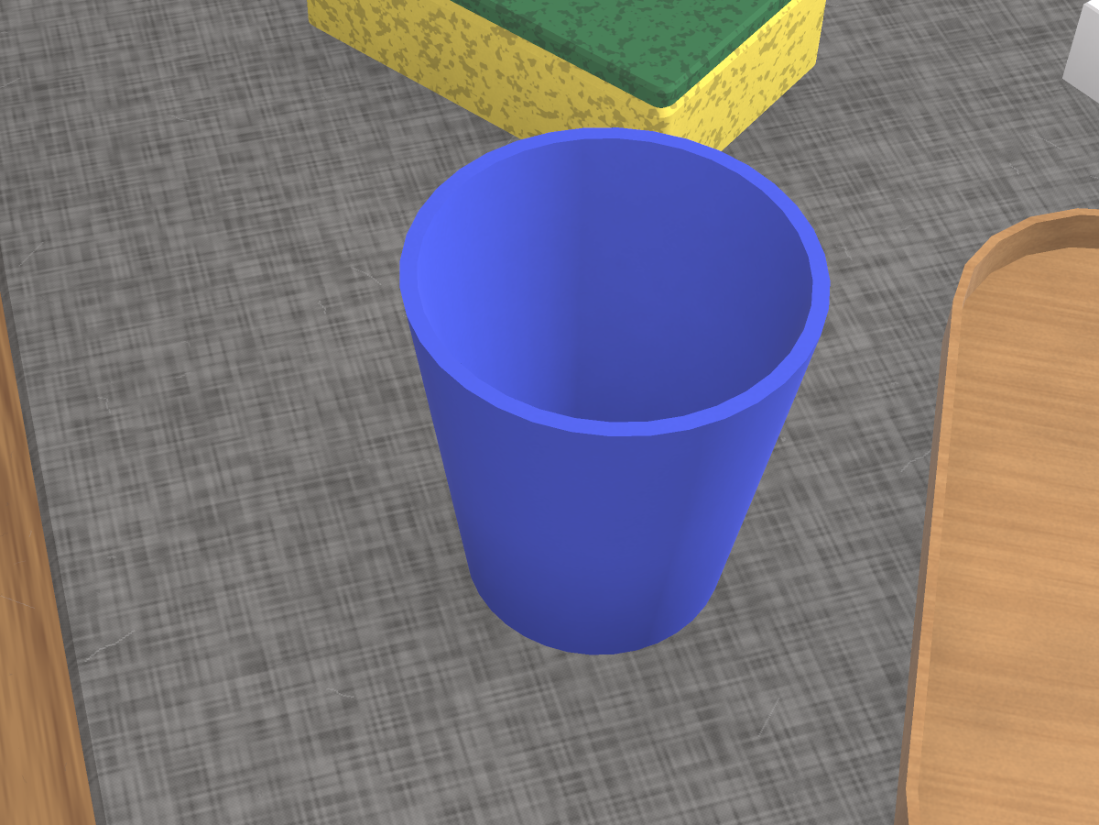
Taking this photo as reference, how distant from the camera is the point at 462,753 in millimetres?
371

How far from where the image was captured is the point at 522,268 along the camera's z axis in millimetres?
378

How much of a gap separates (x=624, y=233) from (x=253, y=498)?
9.6 centimetres

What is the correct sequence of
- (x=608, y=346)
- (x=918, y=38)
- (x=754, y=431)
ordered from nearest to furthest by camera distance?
(x=754, y=431)
(x=608, y=346)
(x=918, y=38)

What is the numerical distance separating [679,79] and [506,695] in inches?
5.77

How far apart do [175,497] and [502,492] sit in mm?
94

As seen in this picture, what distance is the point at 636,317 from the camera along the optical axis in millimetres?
391

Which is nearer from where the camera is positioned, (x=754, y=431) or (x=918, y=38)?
(x=754, y=431)

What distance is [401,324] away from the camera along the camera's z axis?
44.1 centimetres

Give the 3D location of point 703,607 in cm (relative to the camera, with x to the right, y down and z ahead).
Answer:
(3.1, 3.9, 39.3)

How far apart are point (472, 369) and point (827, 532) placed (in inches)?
3.27

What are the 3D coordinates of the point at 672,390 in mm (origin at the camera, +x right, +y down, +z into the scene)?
(25, -4, 398)

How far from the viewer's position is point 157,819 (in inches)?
14.17

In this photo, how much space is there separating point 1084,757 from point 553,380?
12.5 cm

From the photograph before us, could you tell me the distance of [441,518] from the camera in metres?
0.406

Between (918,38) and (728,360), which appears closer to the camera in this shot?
(728,360)

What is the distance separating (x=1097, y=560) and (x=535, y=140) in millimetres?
143

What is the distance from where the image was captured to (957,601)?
0.393 meters

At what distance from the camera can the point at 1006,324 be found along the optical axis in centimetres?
44.2

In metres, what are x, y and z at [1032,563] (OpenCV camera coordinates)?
(0.097, 0.030, 0.399)

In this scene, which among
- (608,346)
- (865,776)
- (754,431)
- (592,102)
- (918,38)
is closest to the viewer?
(754,431)

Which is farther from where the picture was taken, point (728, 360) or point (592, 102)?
point (592, 102)

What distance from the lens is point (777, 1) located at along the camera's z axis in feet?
1.513
